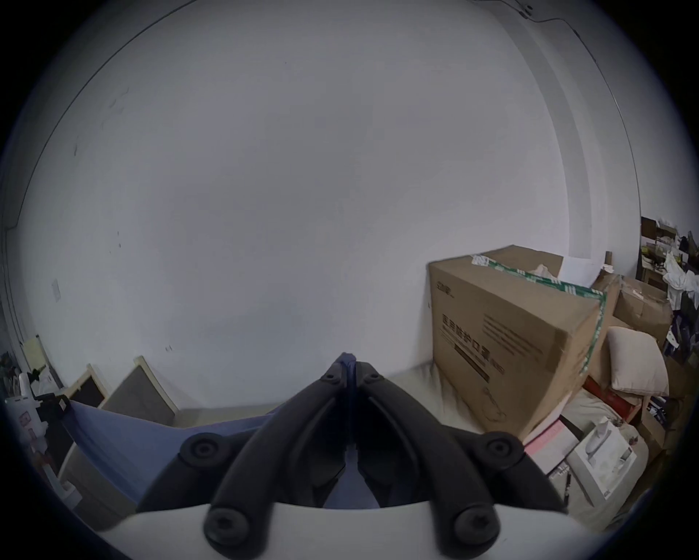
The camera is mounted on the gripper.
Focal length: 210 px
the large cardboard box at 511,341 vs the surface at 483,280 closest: The large cardboard box at 511,341.
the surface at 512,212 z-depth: 82.9 cm.
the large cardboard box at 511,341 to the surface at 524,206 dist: 89.1 cm.
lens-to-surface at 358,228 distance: 73.9 cm.
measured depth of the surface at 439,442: 4.7 cm.
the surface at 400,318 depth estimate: 87.1 cm.
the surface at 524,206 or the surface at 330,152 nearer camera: The surface at 330,152.
